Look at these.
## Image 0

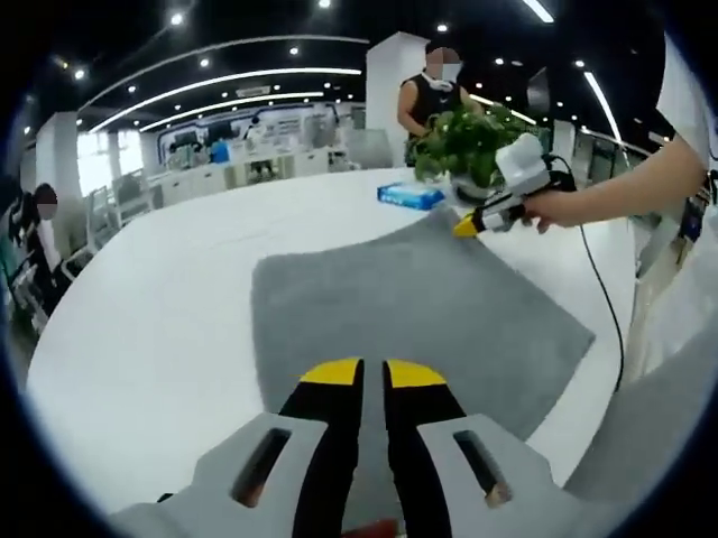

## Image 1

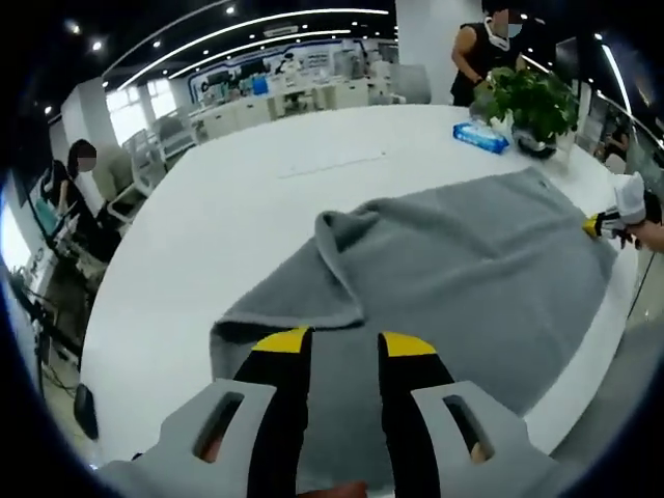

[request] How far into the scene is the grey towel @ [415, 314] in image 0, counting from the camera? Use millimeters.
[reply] 259 mm
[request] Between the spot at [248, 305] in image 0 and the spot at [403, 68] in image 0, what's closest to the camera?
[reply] the spot at [248, 305] in image 0
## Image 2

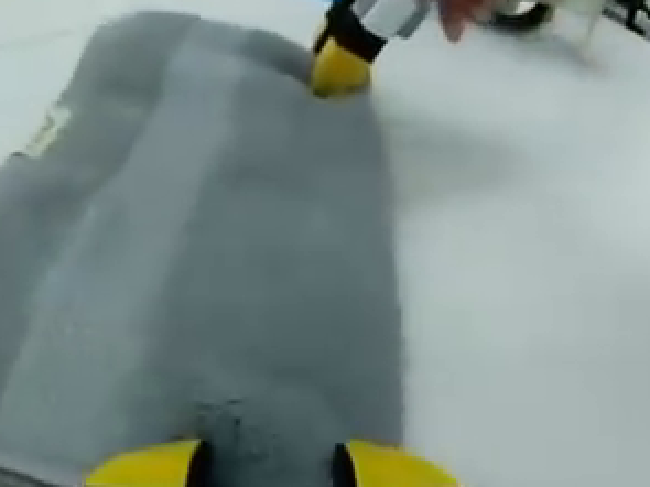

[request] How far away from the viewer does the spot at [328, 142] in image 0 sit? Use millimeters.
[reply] 3006 mm
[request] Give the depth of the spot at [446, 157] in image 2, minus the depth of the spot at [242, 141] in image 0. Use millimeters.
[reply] -2094 mm
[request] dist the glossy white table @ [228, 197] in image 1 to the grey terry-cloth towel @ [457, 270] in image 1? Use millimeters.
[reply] 415 mm
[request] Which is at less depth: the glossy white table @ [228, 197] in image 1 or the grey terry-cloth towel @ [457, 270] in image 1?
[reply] the grey terry-cloth towel
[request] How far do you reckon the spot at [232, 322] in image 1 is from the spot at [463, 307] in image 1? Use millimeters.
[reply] 229 mm
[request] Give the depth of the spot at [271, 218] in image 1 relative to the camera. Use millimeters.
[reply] 331 mm
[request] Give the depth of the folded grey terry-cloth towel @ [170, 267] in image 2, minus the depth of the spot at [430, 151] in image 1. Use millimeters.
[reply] -313 mm
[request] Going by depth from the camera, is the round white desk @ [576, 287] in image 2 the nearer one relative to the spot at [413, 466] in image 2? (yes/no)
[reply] no
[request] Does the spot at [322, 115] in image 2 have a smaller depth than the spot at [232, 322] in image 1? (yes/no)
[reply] no
